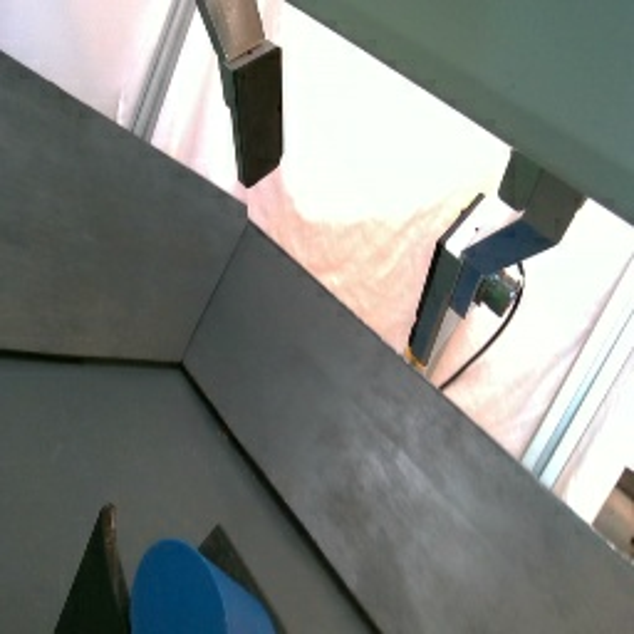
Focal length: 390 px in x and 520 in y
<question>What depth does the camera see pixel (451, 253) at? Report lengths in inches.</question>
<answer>approx. 4.2 inches</answer>
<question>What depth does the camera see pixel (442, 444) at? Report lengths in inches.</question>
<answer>approx. 16.6 inches</answer>
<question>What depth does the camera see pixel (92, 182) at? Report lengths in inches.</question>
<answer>approx. 15.9 inches</answer>
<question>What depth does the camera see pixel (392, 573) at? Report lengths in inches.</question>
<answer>approx. 13.9 inches</answer>
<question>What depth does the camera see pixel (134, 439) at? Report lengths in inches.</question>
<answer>approx. 13.6 inches</answer>
